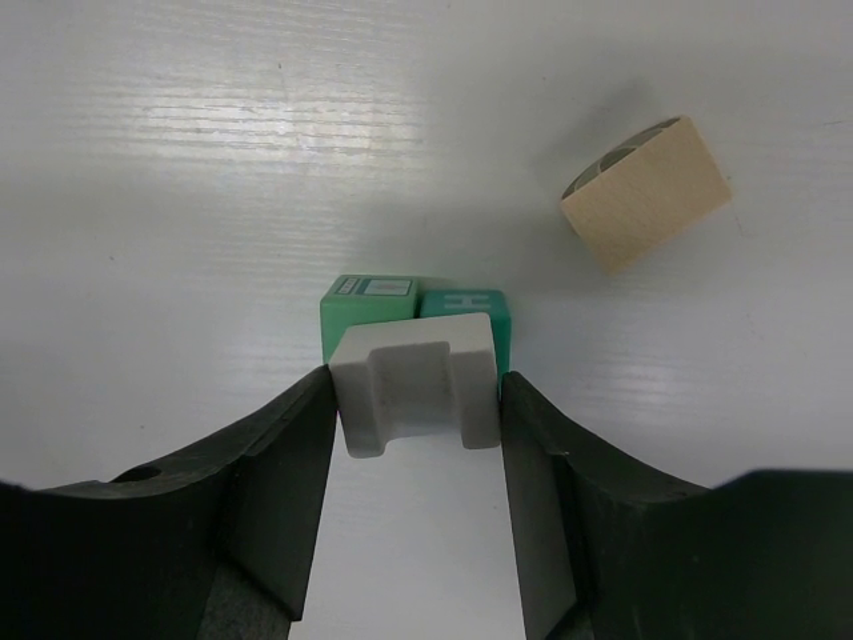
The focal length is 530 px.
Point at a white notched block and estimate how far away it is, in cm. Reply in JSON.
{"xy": [419, 376], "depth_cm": 14.3}
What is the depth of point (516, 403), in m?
0.12
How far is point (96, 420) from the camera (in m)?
0.21
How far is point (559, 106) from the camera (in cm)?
17.0
